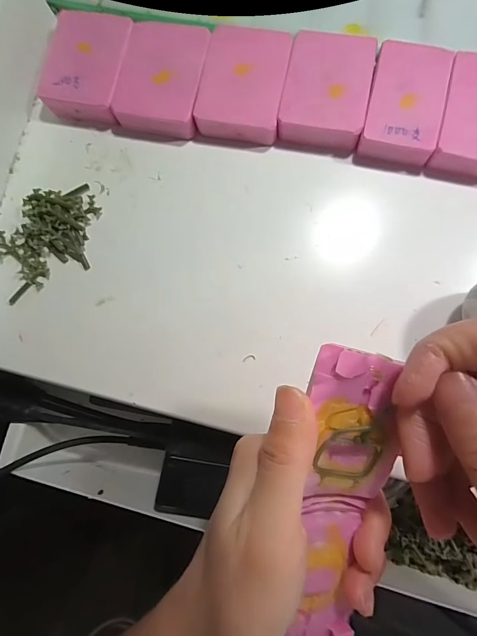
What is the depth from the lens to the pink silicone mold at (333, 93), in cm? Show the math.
Edge pixels: (336, 34), (315, 150)
Actual span across the view ≈ 7.7 cm
Span in the image = √((336 − 315)² + (150 − 34)²) = 118 px
Focal length ≈ 340 px
Depth = focal length × actual span ÷ span in the image = 340 × 7.7 ÷ 118 = 22.2 cm
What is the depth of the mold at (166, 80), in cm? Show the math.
Edge pixels: (168, 23), (150, 134)
Actual span across the view ≈ 7.6 cm
Span in the image = √((168 − 150)² + (134 − 23)²) = 112 px
Depth = focal length × actual span ÷ span in the image = 340 × 7.6 ÷ 112 = 23.1 cm
